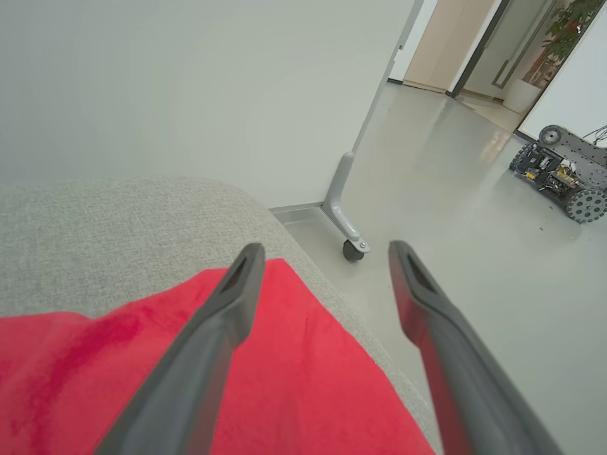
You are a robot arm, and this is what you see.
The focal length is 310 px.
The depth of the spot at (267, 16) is 51 centimetres.
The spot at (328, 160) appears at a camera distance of 83 centimetres.
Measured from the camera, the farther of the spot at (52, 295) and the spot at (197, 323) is the spot at (52, 295).
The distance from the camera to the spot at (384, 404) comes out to 19 centimetres.
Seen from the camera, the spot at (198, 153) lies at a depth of 61 centimetres.
